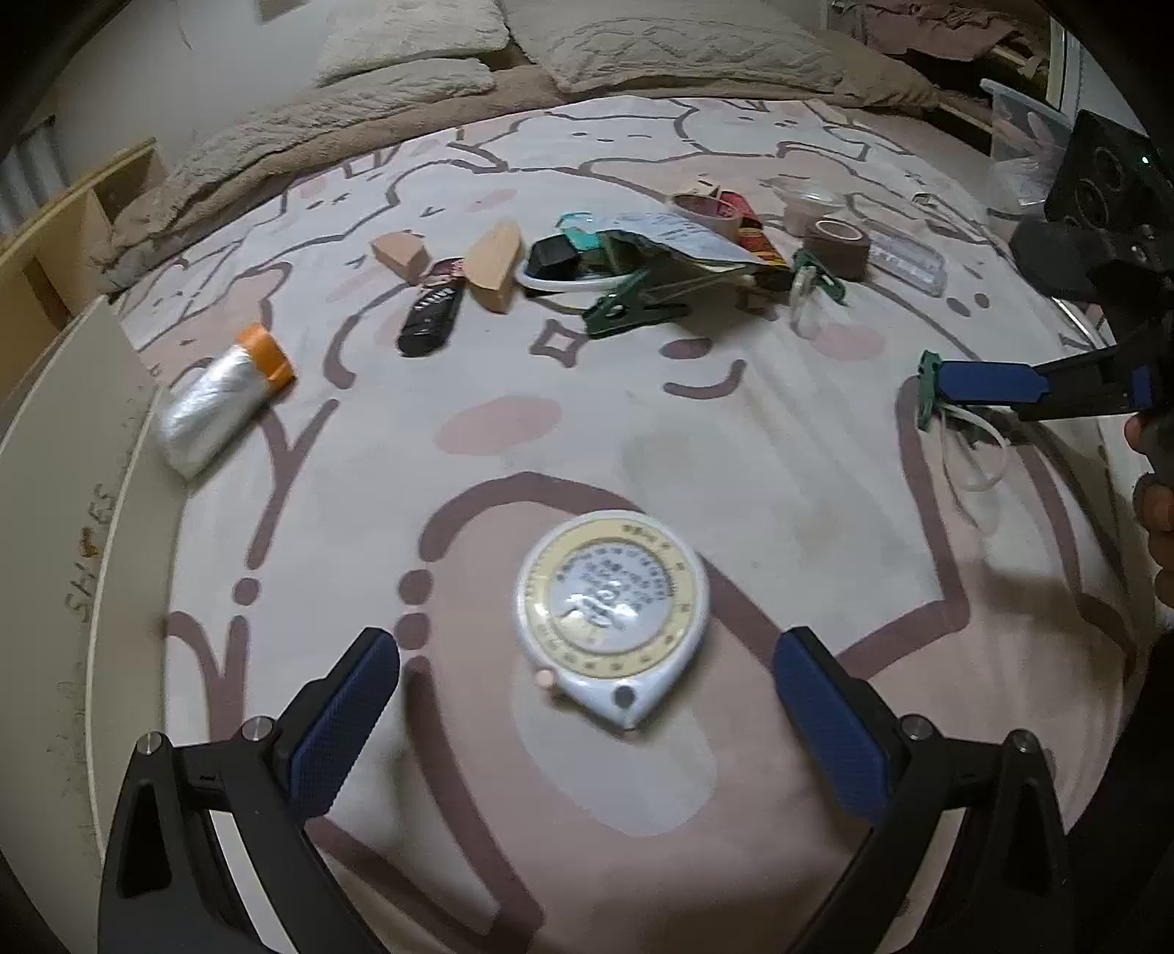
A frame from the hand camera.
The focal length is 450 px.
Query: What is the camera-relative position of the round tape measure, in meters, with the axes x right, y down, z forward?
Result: 0.007, 0.023, 0.115
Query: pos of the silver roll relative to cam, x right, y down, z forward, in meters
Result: -0.194, -0.043, 0.167
